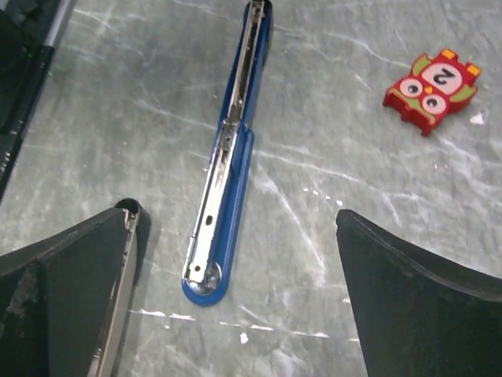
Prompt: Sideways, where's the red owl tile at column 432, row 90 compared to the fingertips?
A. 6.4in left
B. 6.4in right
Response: B. 6.4in right

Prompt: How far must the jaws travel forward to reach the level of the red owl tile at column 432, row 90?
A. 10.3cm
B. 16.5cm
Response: B. 16.5cm

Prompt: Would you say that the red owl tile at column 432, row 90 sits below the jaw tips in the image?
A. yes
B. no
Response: B. no

